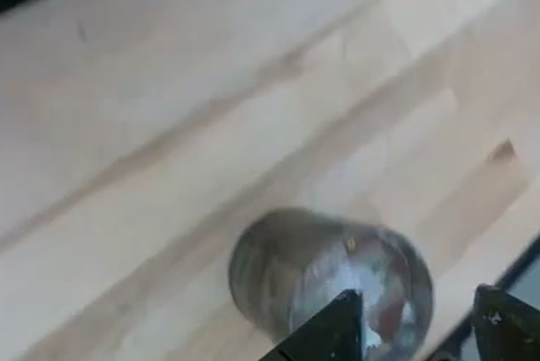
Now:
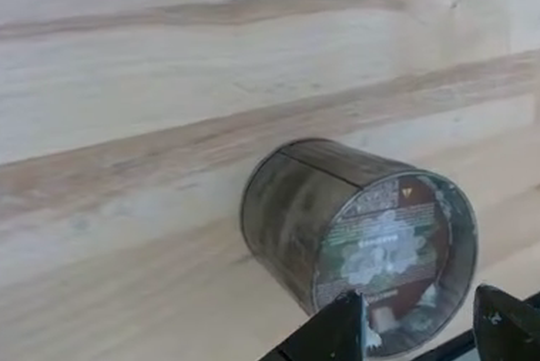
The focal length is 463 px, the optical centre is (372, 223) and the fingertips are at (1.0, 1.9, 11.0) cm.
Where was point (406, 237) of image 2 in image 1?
[367, 276]
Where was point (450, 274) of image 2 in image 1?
[417, 292]
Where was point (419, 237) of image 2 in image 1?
[379, 272]
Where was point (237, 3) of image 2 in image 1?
[158, 138]
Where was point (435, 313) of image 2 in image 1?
[415, 327]
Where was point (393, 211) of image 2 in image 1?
[347, 263]
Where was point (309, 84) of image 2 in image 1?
[246, 173]
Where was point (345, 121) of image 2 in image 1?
[290, 187]
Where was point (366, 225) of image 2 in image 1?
[328, 283]
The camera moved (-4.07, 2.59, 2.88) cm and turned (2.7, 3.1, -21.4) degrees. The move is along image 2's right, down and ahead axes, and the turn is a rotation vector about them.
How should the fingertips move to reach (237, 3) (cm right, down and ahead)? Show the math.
Match in image 1: (158, 138)
Lens distortion: small
With the camera's turn undone = (158, 138) rotated by (-2.7, -3.1, 21.4) degrees = (173, 81)
Shift in y = 81 − 3 = 78 px
Pixels from centre = 81 − 223 = -142 px
Depth = (focal length × move down − pixels from centre × move ahead) ÷ shift = (463 × 2.59 − (-142) × 2.88) ÷ 78 = (1199.17 − (-408.96)) ÷ 78 = 1608.13 ÷ 78 = 20.6 cm
Right of the camera = (x − centre x) × depth ÷ focal length = (237 − 372) × 20.6 ÷ 463 = -6.0 cm
Down from the camera = (y − centre y) × depth ÷ focal length = (3 − 223) × 20.6 ÷ 463 = -9.8 cm
Offset = (right, down, depth) − fingertips = (-6.0, -9.8, 20.6) − (1.0, 1.9, 11.0) = (-7.0, -11.7, 9.6) cm
Would closing now pinch that exact spot? no
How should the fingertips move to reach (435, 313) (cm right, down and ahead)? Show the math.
Match in image 1: (415, 327)
Lens distortion: small
With the camera's turn undone = (415, 327) rotated by (-2.7, -3.1, 21.4) degrees = (345, 354)
Shift in x = 345 − 435 = -90 px
Pixels from centre = 345 − 372 = -27 px
Depth = (focal length × move right − pixels from centre × move ahead) ÷ shift = (463 × (-4.07) − (-27) × 2.88) ÷ (-90) = (-1884.41 − (-77.76)) ÷ (-90) = -1806.65 ÷ (-90) = 20.1 cm
Right of the camera = (x − centre x) × depth ÷ focal length = (435 − 372) × 20.1 ÷ 463 = 2.7 cm
Down from the camera = (y − centre y) × depth ÷ focal length = (313 − 223) × 20.1 ÷ 463 = 3.9 cm
Offset = (right, down, depth) − fingertips = (2.7, 3.9, 20.1) − (1.0, 1.9, 11.0) = (1.7, 2.0, 9.1) cm
Would closing now pinch that exact spot? no
